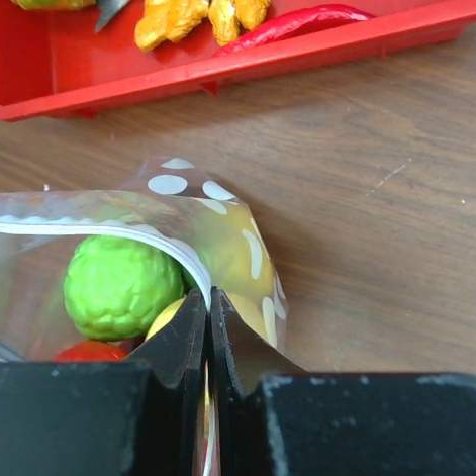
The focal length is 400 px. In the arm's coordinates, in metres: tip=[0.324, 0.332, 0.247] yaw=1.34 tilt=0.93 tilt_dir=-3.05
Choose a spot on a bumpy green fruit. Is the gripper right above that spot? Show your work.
Bumpy green fruit: pixel (121, 280)
Where the gripper would land: (309, 266)
Error right in the picture ≈ -0.076 m
Error up in the picture ≈ -0.001 m
Picture right, in the arm's axes = (cos(yaw), sin(yaw)) = (cos(1.34), sin(1.34)) = (0.229, 0.973)
Picture up, in the arm's axes = (-sin(yaw), cos(yaw)) = (-0.973, 0.229)
Move = error right × picture right + error up × picture up = -0.076 × (0.229, 0.973) + (-0.001) × (-0.973, 0.229) = (-0.016, -0.074) m
New position = tip + move = (0.324, 0.332) + (-0.016, -0.074) = (0.308, 0.258) m
Distance to move = √((-0.016)² + (-0.074)²) = 0.076 m
Lined up (within 0.02 m)? 0.076 ≥ 0.02, so no
